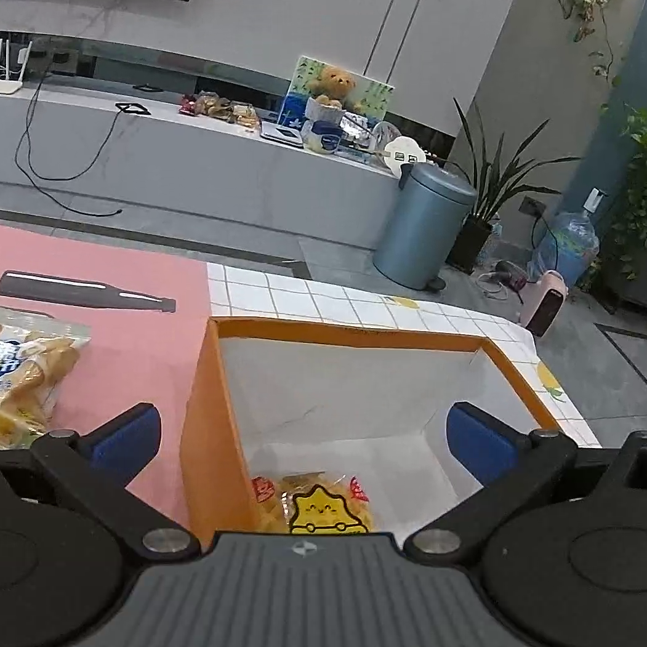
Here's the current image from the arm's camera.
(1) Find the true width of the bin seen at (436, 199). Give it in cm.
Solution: 22.3 centimetres.
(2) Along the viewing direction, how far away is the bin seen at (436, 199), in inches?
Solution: 53.7 inches.
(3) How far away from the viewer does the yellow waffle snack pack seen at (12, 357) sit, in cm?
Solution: 25.1 centimetres.
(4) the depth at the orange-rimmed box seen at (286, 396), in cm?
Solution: 28.9 centimetres.
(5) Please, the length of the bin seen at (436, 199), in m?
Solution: 0.407 metres.
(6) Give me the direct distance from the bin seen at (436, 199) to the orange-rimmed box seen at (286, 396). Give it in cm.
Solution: 121.6 centimetres.
